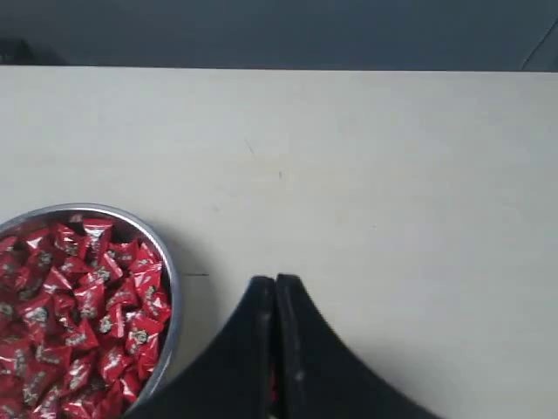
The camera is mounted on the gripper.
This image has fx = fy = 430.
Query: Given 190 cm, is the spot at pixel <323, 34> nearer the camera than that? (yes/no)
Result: yes
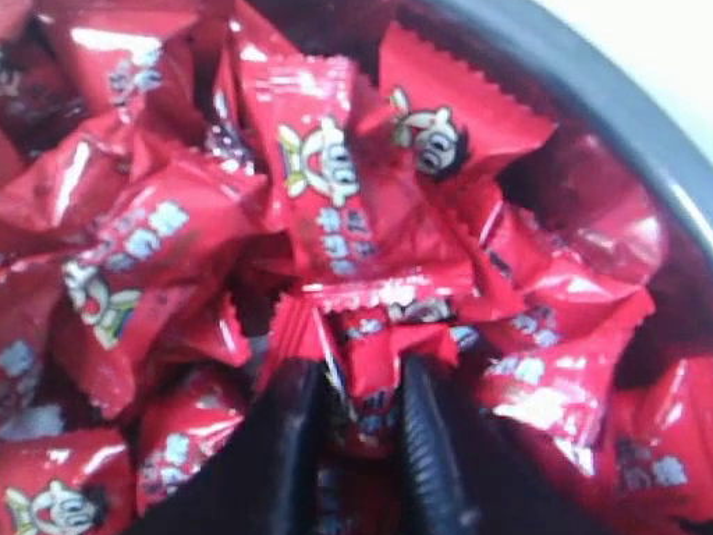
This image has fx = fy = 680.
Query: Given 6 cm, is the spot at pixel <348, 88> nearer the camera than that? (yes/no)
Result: no
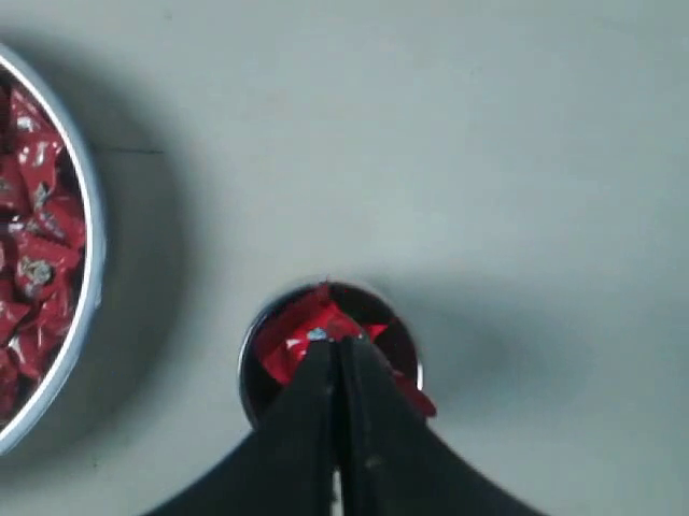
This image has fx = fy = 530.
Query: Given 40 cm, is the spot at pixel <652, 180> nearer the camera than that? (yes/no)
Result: yes
